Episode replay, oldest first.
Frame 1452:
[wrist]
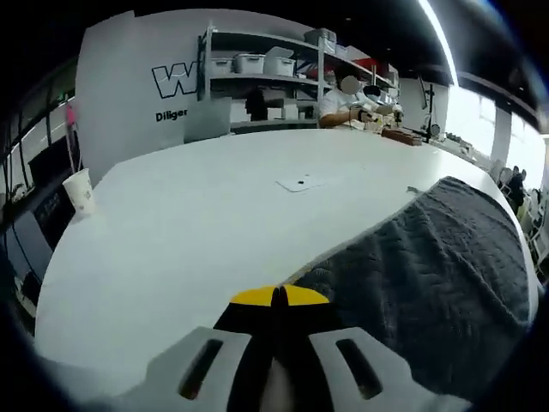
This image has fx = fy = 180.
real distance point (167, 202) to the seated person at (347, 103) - 67 in
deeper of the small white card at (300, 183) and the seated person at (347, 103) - The seated person
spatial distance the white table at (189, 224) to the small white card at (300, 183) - 8 in
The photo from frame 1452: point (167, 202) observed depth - 10 in
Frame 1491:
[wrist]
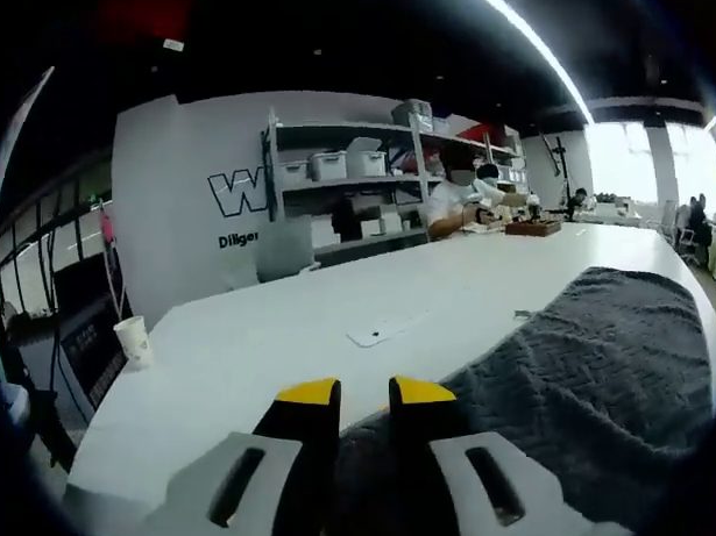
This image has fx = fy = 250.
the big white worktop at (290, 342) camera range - 15 in
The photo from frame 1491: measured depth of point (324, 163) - 86 in
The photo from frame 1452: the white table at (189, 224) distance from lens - 8 in
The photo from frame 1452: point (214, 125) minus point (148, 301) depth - 57 in
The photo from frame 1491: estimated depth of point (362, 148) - 93 in
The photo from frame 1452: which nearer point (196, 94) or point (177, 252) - Point (177, 252)
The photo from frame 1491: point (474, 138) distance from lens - 158 in
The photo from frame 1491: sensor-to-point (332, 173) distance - 88 in
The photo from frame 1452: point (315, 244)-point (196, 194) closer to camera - Point (315, 244)
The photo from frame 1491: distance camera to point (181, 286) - 89 in
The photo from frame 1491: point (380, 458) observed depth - 6 in
